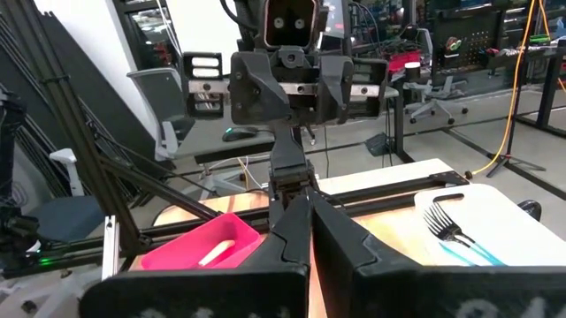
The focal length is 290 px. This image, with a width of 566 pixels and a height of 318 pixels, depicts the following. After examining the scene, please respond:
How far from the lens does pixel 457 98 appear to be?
3515mm

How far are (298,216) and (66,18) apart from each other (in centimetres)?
360.2

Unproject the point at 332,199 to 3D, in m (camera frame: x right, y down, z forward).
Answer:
(0.103, 0.094, 0.663)

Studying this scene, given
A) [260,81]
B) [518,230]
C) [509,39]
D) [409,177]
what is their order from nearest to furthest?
[260,81]
[518,230]
[409,177]
[509,39]

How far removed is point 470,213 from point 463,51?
6.394 ft

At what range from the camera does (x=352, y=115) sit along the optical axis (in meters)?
0.290

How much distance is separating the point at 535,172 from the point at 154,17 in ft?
12.742

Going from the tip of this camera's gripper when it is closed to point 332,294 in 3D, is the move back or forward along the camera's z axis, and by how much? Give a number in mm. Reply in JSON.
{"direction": "back", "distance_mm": 33}

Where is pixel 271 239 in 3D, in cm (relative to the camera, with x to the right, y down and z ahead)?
(-0.4, 2.0, 7.0)

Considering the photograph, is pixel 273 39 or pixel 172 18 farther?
pixel 172 18

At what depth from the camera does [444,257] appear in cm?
43.6

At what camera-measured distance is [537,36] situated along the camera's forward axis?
7.844ft

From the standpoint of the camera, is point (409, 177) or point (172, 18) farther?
point (172, 18)

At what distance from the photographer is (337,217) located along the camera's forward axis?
0.085m

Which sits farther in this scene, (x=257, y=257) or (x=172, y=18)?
(x=172, y=18)

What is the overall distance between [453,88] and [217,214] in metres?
3.625

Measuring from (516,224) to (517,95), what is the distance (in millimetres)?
2263

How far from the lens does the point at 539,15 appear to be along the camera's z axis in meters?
2.353

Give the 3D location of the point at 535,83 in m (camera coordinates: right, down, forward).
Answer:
(3.025, -0.919, 3.469)

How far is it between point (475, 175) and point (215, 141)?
2.113 meters

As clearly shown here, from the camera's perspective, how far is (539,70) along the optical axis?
133.83 inches

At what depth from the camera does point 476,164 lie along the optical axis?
7.734 ft

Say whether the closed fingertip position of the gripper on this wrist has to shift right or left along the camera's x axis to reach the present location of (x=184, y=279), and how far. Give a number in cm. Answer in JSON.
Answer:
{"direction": "left", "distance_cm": 2.3}

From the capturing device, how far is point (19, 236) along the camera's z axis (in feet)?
1.957

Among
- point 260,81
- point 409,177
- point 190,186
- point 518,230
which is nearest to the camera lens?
point 260,81

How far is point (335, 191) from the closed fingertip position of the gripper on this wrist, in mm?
613

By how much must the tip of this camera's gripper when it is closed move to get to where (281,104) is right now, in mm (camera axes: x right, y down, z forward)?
(-15, -54, 82)
